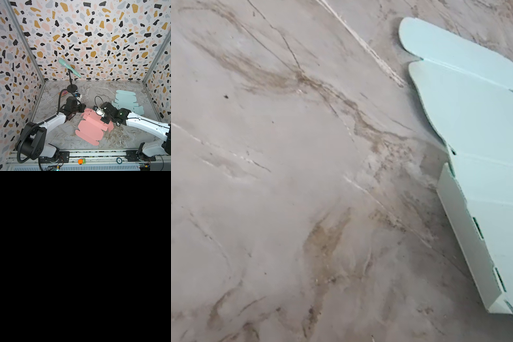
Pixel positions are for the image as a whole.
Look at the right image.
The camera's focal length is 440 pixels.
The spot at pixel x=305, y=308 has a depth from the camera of 25.0 cm.
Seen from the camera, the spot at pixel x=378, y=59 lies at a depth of 42.4 cm.
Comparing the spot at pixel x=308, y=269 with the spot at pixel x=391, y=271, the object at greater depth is the spot at pixel x=391, y=271.
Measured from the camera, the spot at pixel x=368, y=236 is 31.1 cm away.
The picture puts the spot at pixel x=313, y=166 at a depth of 31.1 cm.
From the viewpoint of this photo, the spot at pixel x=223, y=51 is 30.9 cm away.
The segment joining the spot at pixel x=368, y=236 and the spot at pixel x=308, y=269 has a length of 6.1 cm.
